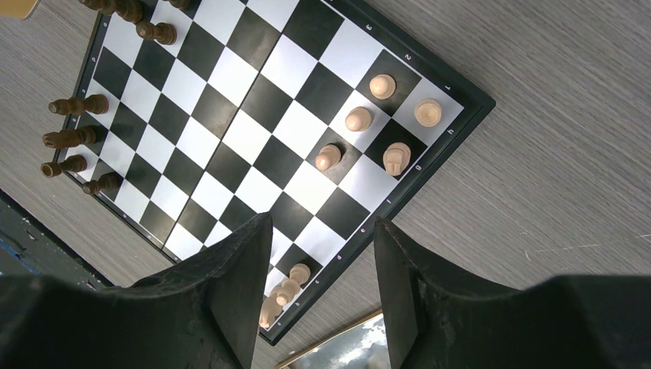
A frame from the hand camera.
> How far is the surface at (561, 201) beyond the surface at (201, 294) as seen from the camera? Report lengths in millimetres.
158
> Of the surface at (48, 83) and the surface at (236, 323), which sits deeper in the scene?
surface at (48, 83)
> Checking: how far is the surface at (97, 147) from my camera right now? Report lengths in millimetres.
304
